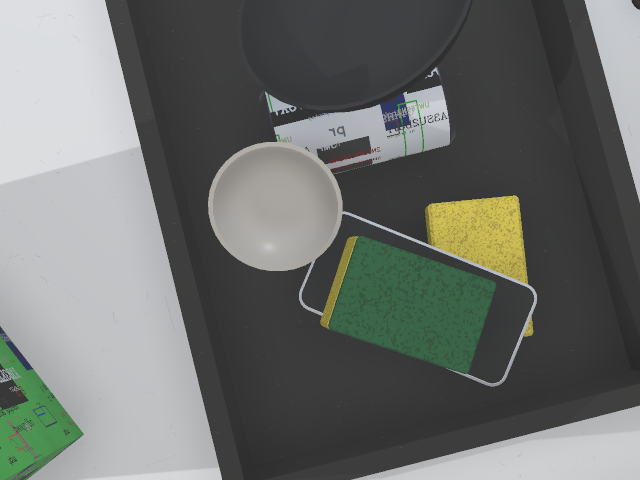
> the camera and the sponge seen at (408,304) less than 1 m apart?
Yep
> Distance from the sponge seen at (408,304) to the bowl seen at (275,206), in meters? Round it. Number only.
0.11
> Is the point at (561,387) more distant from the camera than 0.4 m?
Yep
